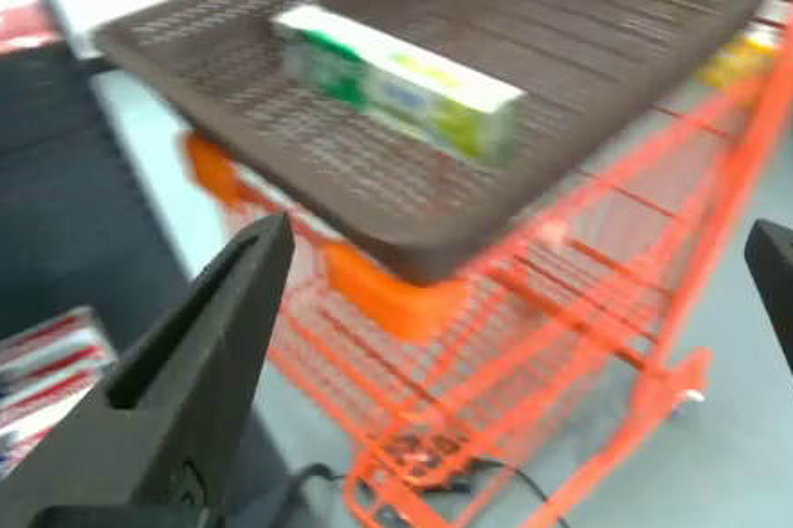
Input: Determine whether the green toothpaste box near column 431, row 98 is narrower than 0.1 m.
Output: yes
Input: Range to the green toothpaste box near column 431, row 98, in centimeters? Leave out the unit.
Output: 40
